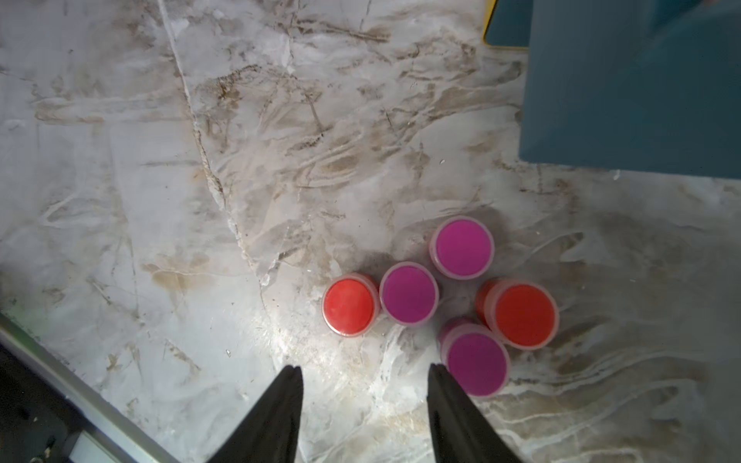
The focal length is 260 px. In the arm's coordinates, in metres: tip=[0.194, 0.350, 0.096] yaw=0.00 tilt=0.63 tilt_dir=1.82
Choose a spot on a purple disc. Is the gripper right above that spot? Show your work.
Purple disc: at (407, 296)
Going straight down, the gripper lands at: (388, 328)
Offset right in the image ≈ 0.014 m
Offset up in the image ≈ 0.023 m
Image right, in the arm's axes = (cos(yaw), sin(yaw)) = (cos(0.00), sin(0.00)) = (1.000, 0.000)
Image up, in the arm's axes = (-sin(yaw), cos(yaw)) = (0.000, 1.000)
Move = offset right · image right + offset up · image up = 0.014 · (1.000, 0.000) + 0.023 · (0.000, 1.000) = (0.014, 0.023) m
New position = tip + move = (0.194, 0.350) + (0.014, 0.023) = (0.208, 0.373) m
Distance to move = √(0.014² + 0.023²) = 0.027 m
Lined up (within 0.02 m)? 0.027 ≥ 0.02, so no
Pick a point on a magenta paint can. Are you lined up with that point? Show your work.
Magenta paint can: at (461, 243)
Going straight down, the gripper lands at: (388, 328)
Offset right in the image ≈ 0.045 m
Offset up in the image ≈ 0.051 m
Image right, in the arm's axes = (cos(yaw), sin(yaw)) = (cos(0.00), sin(0.00)) = (1.000, 0.000)
Image up, in the arm's axes = (-sin(yaw), cos(yaw)) = (0.000, 1.000)
Move = offset right · image right + offset up · image up = 0.045 · (1.000, 0.000) + 0.051 · (0.000, 1.000) = (0.045, 0.051) m
New position = tip + move = (0.194, 0.350) + (0.045, 0.051) = (0.239, 0.401) m
Distance to move = √(0.045² + 0.051²) = 0.068 m
Lined up (within 0.02 m)? 0.068 ≥ 0.02, so no
